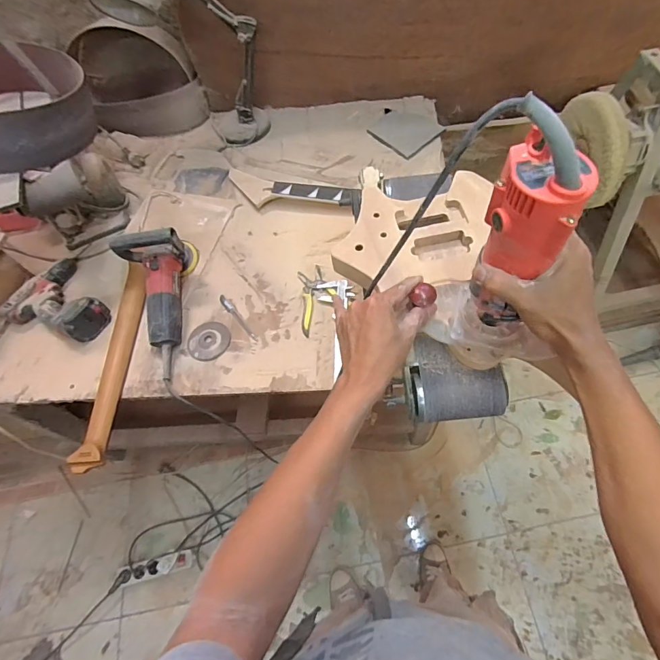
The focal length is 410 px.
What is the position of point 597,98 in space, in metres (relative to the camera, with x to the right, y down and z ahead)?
(0.606, -0.523, 0.877)

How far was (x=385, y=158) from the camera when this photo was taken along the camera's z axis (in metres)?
1.06

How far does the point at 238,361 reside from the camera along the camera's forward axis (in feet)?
2.79

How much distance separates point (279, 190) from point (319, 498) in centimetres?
79.9

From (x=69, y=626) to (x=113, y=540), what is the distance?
23.4 centimetres

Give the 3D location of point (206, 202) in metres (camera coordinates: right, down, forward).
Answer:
(-0.308, -0.326, 1.075)

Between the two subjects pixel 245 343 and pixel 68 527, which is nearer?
pixel 245 343

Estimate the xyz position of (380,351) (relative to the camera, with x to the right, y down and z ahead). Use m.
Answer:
(0.055, 0.023, 0.432)

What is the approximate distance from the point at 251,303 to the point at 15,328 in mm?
512

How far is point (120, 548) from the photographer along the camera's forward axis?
4.518ft

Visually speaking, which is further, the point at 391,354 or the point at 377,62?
the point at 377,62

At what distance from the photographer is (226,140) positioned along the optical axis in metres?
1.16

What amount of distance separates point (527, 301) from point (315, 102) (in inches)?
43.08

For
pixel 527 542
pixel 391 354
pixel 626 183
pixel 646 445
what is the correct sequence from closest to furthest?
pixel 646 445 < pixel 391 354 < pixel 626 183 < pixel 527 542

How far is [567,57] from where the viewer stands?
3.588 ft

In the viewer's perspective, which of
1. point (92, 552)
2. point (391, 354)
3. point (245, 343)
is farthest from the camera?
point (92, 552)

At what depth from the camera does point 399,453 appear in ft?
4.55

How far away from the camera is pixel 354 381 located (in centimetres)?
42.6

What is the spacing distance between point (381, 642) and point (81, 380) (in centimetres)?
75.3

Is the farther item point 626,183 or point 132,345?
point 626,183

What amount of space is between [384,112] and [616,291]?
108.9cm

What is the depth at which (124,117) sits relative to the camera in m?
1.11

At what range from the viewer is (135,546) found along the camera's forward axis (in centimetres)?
135.7
